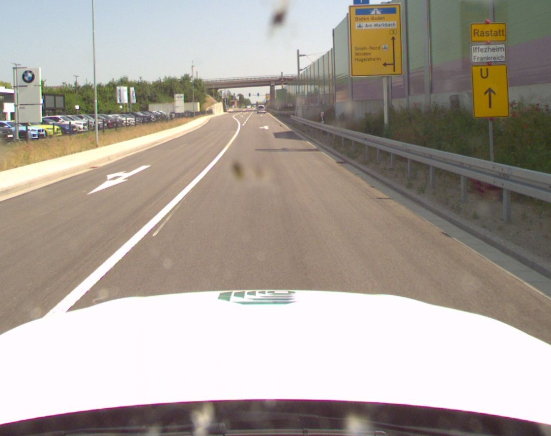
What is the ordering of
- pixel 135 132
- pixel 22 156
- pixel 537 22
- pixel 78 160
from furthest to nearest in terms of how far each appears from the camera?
pixel 135 132
pixel 78 160
pixel 22 156
pixel 537 22

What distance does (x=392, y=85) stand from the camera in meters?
22.1

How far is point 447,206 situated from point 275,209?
2.65 meters

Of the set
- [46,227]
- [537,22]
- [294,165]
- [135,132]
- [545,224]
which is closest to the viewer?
[545,224]

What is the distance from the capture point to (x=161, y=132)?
3283 cm

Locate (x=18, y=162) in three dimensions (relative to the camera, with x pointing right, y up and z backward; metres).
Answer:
(-7.98, 1.67, -14.34)

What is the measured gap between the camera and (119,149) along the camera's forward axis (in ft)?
64.8

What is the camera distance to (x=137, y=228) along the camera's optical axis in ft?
21.6

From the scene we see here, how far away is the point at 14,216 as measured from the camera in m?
7.86

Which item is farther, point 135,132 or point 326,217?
point 135,132

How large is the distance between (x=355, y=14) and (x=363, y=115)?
8.18 m

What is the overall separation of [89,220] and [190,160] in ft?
27.6

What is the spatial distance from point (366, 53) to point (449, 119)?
513 cm

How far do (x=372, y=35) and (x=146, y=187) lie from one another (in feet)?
35.4

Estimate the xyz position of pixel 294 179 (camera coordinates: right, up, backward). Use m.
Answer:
(0.40, 0.90, -11.06)

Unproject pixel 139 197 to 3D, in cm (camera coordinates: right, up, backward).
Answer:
(-256, 39, -895)

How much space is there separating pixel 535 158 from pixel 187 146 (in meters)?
15.7

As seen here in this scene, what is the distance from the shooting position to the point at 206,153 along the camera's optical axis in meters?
17.8

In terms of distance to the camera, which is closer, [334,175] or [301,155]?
[334,175]

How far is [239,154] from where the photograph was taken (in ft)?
56.6

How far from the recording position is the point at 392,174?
36.6 ft

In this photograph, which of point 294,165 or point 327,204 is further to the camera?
point 294,165

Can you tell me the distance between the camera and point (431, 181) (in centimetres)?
1022
